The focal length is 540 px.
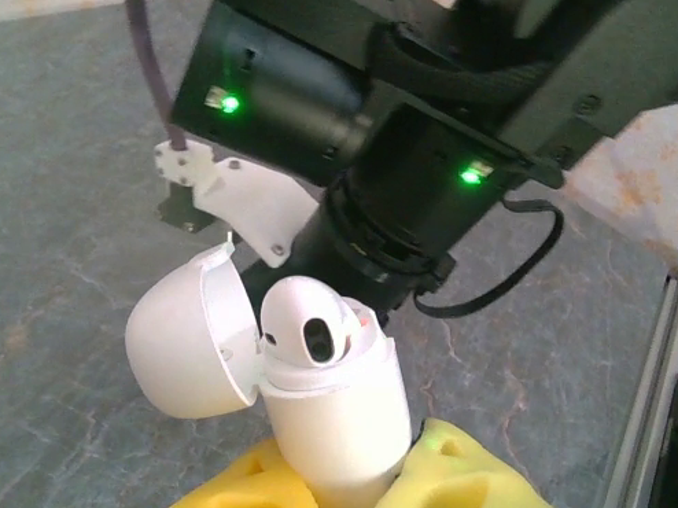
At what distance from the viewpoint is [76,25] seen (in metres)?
0.600

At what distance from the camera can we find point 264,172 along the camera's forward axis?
283 mm

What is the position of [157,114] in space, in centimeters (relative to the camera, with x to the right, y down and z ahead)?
(-17.8, -13.6, 53.1)

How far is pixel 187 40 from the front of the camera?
0.651 metres

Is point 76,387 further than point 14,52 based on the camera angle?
No

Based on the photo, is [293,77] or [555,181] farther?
[555,181]

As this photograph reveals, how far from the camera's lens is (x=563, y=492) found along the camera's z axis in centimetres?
37.5

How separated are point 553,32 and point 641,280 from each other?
53.0 centimetres

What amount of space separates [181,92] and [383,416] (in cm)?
12.6

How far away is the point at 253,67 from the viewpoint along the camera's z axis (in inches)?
6.32

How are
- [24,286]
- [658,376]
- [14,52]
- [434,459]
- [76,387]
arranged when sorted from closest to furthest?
[434,459] < [76,387] < [24,286] < [658,376] < [14,52]

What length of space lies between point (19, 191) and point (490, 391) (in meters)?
0.396

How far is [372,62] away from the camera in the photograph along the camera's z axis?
16.3 cm

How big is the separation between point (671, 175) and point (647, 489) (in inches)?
15.57

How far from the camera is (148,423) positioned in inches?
12.68

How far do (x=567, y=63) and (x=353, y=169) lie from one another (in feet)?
0.296

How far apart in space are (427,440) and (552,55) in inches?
4.38

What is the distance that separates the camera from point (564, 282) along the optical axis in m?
0.544

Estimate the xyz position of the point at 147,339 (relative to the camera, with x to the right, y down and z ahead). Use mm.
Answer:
(-25, 11, 71)

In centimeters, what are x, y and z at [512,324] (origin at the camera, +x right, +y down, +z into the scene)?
(15.4, 6.3, 47.7)

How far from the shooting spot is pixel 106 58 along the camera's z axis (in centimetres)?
57.3

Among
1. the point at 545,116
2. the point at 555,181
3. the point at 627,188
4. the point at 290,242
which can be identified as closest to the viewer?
the point at 545,116
